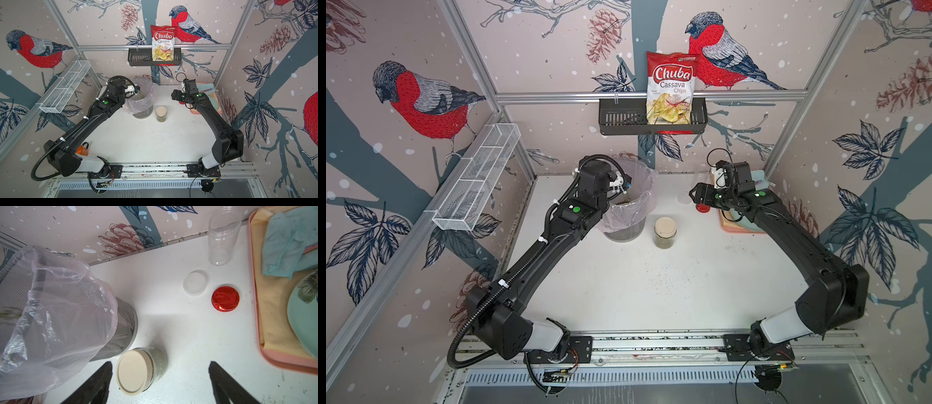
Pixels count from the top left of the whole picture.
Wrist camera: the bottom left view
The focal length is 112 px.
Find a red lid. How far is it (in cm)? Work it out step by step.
Position in the image: (225, 298)
Edges: (225, 286), (225, 312)
Span in the image = 312 - 286 = 26 px
Actual span ≈ 6.5 cm
Distance = focal length × actual span / span in the image = 112 × 6.5 / 26 = 28.0 cm
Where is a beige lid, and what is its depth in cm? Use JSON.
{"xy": [137, 372], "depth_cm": 22.5}
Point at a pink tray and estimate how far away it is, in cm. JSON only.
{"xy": [253, 257], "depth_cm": 29.1}
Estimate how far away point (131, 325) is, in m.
0.359
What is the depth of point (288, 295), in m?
0.240
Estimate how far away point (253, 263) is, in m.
0.287
